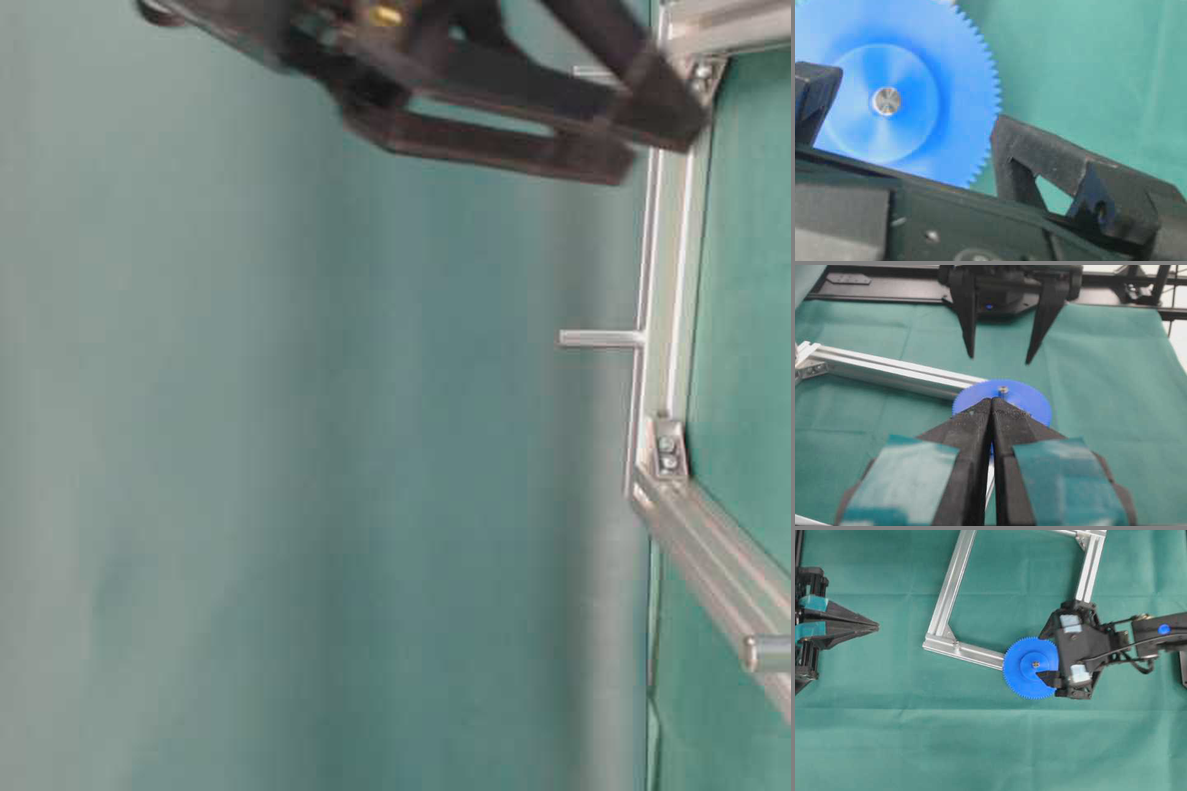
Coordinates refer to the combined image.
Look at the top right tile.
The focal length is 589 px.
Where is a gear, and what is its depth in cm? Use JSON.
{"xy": [935, 45], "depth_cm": 26.5}
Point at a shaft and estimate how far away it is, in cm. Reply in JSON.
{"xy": [885, 100], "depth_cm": 25.7}
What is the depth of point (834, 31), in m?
0.26
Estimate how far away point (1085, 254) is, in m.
0.10
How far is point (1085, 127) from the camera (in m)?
0.31
